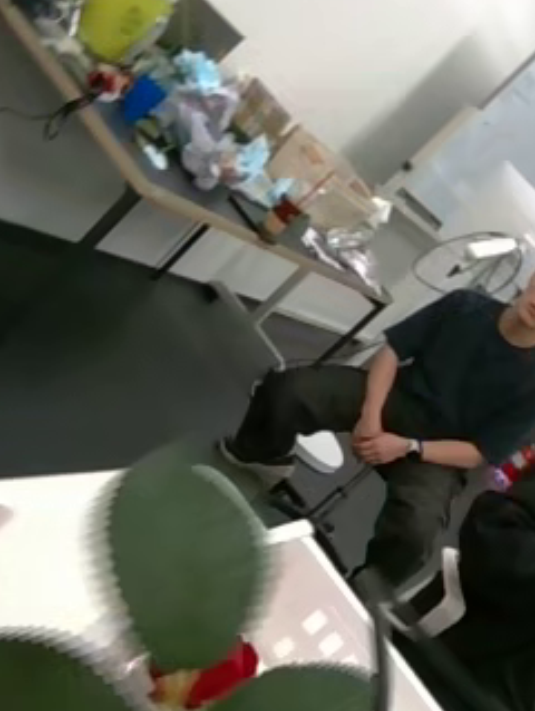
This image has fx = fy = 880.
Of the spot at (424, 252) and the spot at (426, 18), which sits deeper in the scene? The spot at (424, 252)
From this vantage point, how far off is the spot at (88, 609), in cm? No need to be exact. Around 70 centimetres
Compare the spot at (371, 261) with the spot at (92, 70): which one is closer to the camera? The spot at (92, 70)
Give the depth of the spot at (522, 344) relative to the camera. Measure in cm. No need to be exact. Around 245 centimetres
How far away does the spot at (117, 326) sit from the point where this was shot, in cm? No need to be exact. Around 306 centimetres
